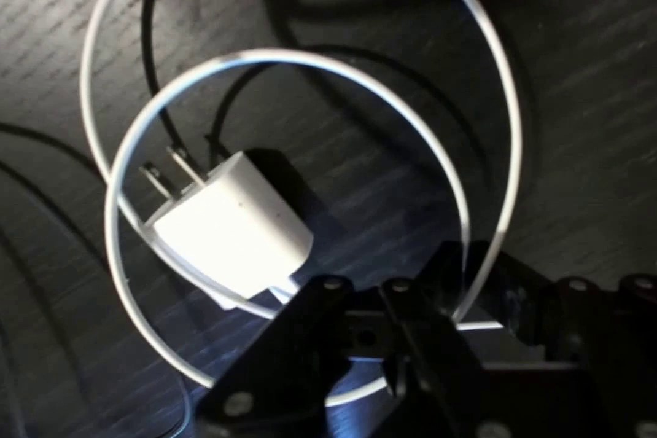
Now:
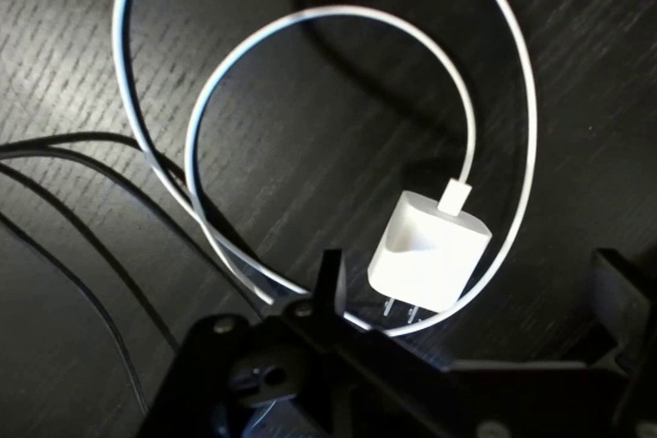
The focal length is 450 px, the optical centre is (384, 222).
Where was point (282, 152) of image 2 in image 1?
hidden
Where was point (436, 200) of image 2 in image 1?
hidden
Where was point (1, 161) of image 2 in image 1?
out of view
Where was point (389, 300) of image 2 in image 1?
hidden
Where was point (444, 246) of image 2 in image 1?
hidden
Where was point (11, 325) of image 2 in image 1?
out of view
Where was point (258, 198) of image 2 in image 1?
hidden
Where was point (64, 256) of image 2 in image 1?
out of view
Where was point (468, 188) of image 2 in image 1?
hidden
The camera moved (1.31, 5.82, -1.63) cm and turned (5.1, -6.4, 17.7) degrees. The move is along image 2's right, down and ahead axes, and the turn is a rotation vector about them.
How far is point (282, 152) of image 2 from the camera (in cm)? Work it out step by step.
In image 1: hidden, so can't triangulate
Depth by eye ≈ 20.3 cm
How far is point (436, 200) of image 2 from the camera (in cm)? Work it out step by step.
In image 1: hidden, so can't triangulate
Depth by eye ≈ 21.7 cm
